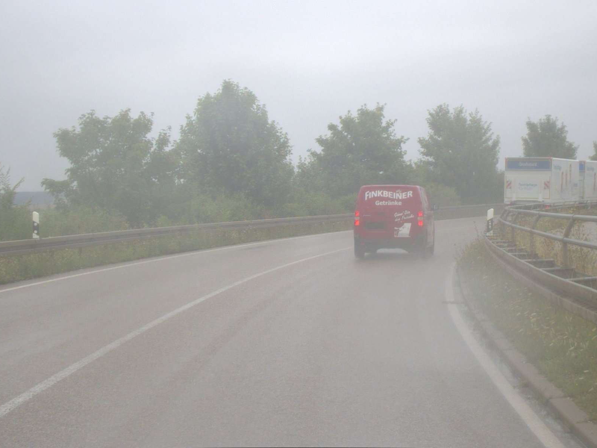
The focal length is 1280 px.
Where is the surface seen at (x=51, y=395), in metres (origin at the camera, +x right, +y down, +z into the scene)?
(-1.93, 1.33, 10.01)

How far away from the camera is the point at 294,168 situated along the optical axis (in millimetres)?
57023

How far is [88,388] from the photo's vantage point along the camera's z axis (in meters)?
10.4

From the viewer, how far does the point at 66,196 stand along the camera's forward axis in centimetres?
4527

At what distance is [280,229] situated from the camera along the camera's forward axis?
163 feet

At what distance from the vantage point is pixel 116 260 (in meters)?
30.0

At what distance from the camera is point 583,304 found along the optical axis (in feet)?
38.6

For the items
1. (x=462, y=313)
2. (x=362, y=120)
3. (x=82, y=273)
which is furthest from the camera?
(x=362, y=120)

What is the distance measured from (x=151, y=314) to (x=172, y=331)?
2197 mm

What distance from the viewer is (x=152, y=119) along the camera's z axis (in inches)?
1727

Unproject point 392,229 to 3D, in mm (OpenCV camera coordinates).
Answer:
(2347, 147, 31931)

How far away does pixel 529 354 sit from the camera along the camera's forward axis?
11977 mm

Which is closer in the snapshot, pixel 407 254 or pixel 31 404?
pixel 31 404

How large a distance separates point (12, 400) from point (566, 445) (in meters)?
4.19

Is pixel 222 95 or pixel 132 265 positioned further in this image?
pixel 222 95

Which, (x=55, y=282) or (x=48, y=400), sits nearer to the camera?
(x=48, y=400)

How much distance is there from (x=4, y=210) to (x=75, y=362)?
25.6 m

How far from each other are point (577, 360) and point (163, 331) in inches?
230

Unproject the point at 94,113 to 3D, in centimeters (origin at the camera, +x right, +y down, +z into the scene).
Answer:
(-713, -383, 4472)

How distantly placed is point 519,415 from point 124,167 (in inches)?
1370

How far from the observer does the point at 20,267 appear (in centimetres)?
2362

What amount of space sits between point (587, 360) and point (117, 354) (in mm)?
4706

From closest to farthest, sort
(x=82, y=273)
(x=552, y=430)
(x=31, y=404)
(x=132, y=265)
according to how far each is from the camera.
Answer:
1. (x=552, y=430)
2. (x=31, y=404)
3. (x=82, y=273)
4. (x=132, y=265)
